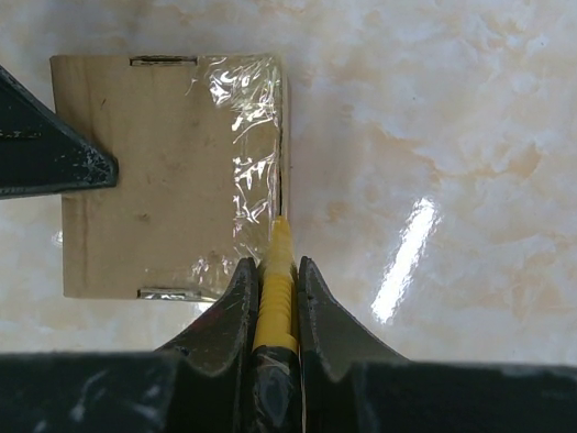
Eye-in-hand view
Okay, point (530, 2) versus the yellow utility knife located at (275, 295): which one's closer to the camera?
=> The yellow utility knife located at (275, 295).
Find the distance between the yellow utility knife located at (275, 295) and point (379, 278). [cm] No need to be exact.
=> It comes to 16 centimeters.
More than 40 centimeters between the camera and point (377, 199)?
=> no
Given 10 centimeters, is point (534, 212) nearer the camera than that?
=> no
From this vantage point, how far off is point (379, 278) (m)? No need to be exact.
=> About 0.26 meters.
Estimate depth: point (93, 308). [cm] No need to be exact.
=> Somewhere near 27 centimeters.
